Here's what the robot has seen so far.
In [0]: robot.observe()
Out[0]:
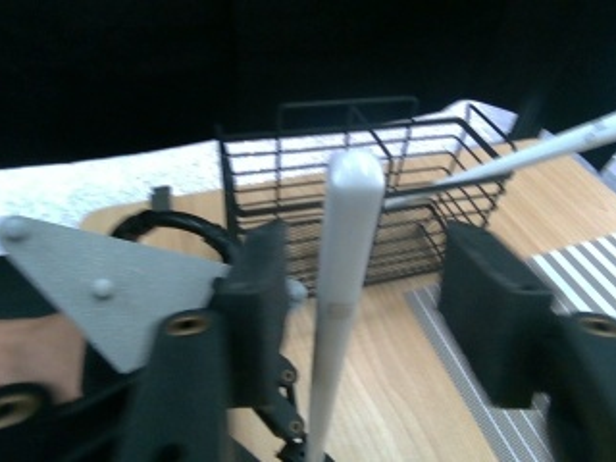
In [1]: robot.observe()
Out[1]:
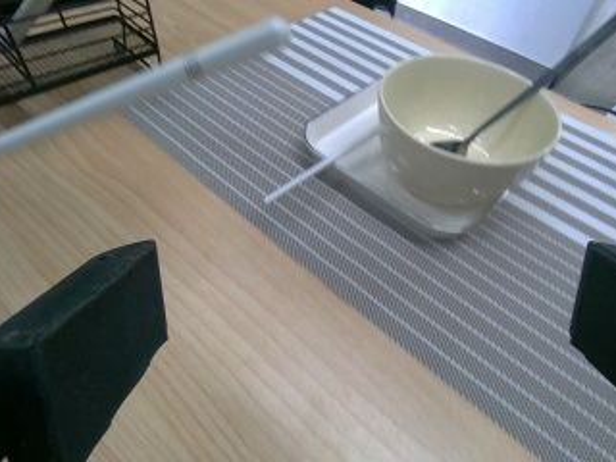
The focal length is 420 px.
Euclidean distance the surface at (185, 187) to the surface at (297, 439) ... 19 centimetres.
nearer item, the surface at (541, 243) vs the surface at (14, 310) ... The surface at (14, 310).
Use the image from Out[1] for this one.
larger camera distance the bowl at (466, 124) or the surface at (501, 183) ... The bowl at (466, 124).
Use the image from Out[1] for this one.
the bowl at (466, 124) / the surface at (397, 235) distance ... 11 centimetres.
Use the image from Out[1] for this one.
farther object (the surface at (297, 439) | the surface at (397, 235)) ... The surface at (397, 235).
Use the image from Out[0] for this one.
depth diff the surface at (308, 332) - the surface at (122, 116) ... -78 centimetres.
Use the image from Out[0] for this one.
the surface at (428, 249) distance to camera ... 41 centimetres.
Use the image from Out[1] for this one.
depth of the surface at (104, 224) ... 28 centimetres.
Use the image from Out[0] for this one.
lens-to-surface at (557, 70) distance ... 129 centimetres.
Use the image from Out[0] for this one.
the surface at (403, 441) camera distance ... 28 centimetres.
